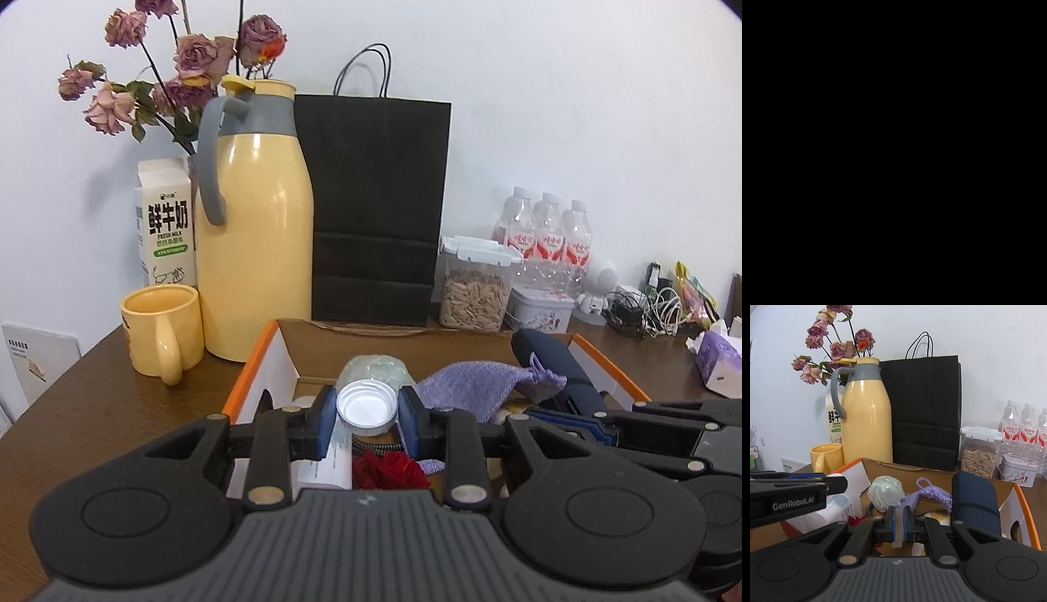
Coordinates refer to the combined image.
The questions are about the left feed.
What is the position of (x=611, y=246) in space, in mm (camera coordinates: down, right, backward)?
(-134, 517, -598)

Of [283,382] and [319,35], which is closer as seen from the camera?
[283,382]

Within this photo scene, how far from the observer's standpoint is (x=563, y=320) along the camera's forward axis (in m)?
0.51

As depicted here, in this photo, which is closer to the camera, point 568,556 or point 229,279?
point 568,556

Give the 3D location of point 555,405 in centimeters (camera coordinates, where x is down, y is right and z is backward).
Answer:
(6.9, 13.3, -21.6)

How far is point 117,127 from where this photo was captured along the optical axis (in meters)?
0.31

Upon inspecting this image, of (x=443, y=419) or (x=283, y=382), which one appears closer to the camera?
(x=443, y=419)

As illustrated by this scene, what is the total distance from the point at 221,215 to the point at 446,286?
0.33 metres

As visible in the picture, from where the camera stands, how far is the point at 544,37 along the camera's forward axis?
0.44m

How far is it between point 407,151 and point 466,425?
0.42 meters

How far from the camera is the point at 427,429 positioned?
10.3 cm

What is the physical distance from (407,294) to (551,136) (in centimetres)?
41.2

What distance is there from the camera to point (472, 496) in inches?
2.29

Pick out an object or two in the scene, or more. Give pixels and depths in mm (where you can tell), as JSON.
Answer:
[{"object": "black paper bag", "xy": [375, 208], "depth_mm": 465}, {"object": "red flower", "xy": [390, 468], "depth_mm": 205}, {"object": "tissue pack", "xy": [718, 361]}, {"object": "yellow thermos", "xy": [255, 231], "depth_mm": 328}, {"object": "dark navy roll", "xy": [556, 365]}, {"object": "seed container", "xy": [474, 291], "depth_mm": 485}]

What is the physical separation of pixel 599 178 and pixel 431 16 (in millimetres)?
447

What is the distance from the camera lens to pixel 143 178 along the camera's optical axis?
36.7cm

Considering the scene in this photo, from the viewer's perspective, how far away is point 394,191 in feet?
1.49

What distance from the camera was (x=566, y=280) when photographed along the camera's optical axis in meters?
0.57
